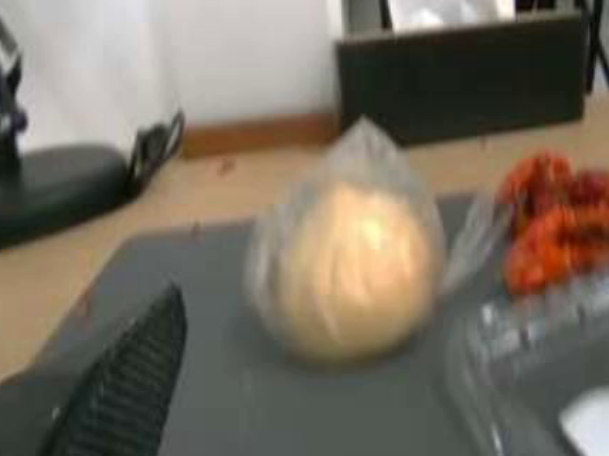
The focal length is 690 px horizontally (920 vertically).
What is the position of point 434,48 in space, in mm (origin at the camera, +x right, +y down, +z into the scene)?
(117, -120, 605)

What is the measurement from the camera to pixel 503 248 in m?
0.38

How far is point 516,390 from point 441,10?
16.81 inches

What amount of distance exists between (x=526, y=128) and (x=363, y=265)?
14.60 inches

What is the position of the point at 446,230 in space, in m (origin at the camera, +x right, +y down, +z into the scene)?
(0.094, 0.001, 0.441)

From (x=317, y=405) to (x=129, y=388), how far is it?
0.683 feet

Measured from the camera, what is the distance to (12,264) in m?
0.52

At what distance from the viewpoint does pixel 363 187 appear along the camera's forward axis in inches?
13.00

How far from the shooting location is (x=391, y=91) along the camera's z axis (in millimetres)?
614

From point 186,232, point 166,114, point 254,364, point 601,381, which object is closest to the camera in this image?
point 601,381

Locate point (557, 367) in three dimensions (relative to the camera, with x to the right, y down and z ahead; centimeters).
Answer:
(10.6, 4.4, 27.6)

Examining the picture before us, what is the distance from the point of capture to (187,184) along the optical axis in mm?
626

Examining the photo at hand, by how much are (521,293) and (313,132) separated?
37.5cm

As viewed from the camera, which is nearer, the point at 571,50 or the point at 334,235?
the point at 334,235

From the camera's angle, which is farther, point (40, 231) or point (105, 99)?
point (105, 99)

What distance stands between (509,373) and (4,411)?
8.89 inches

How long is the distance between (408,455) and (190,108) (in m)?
0.49

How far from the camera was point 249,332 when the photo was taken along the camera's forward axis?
0.37m

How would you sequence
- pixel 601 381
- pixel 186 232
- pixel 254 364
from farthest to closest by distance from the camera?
pixel 186 232, pixel 254 364, pixel 601 381

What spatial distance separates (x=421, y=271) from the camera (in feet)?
1.06

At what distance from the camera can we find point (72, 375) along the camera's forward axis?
0.323 feet

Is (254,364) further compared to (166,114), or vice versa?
(166,114)

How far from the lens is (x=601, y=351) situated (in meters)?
0.28
